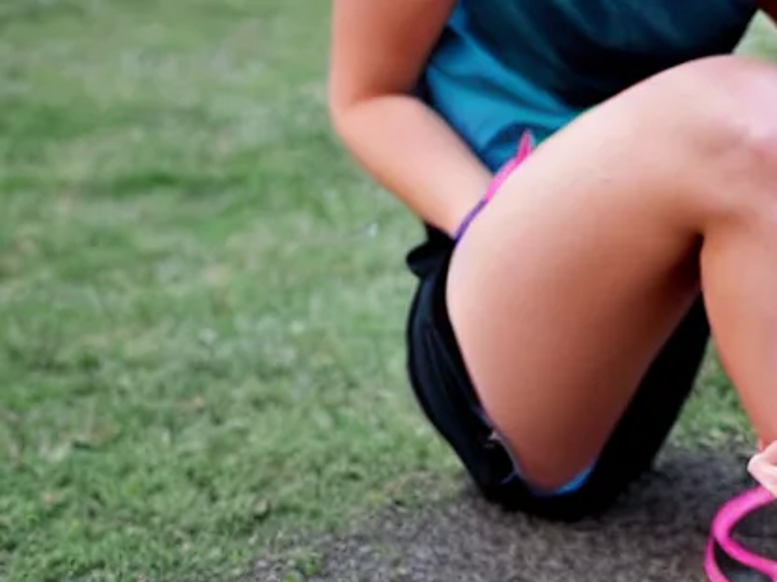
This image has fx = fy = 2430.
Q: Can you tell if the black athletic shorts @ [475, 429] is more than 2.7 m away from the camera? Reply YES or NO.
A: NO
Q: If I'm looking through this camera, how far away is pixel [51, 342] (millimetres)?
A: 2524 mm
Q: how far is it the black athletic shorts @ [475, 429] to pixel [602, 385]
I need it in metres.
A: 0.128 m
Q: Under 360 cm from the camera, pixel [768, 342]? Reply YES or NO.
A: YES
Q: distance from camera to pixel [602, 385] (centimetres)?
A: 186.2 cm
